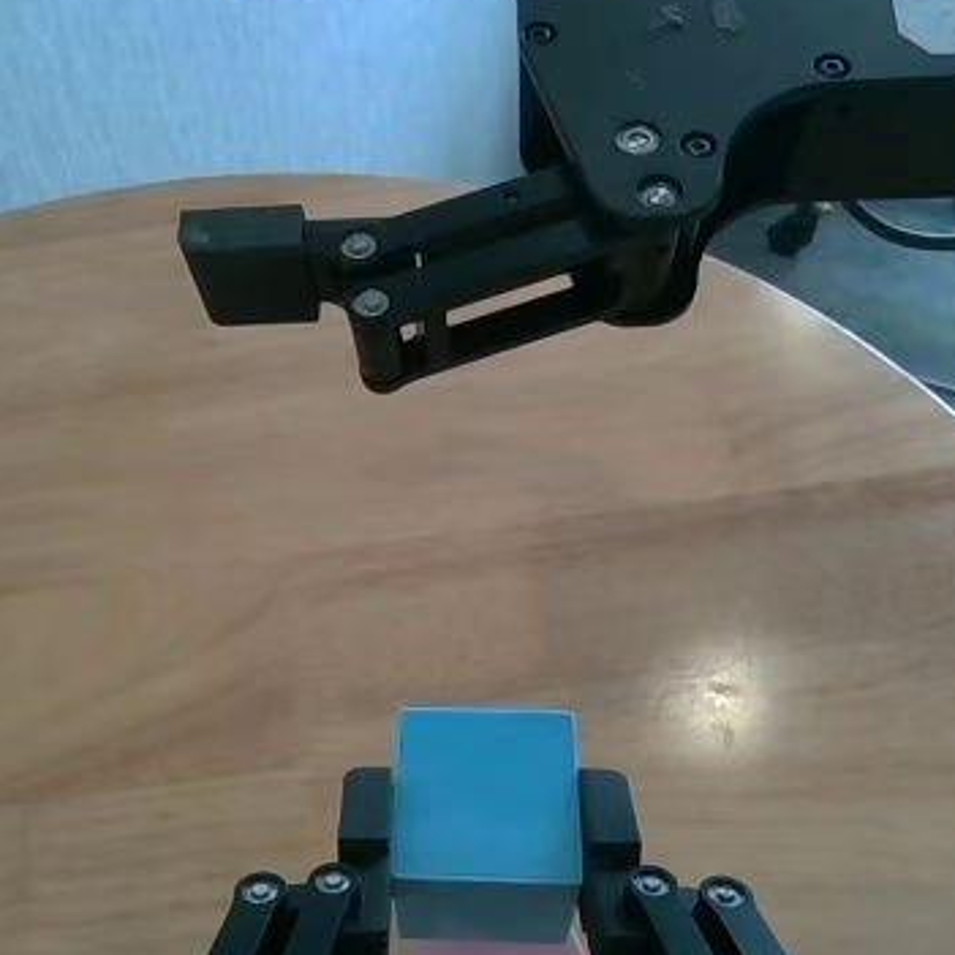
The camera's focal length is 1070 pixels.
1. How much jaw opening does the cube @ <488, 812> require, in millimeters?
28
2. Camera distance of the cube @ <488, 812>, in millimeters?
165
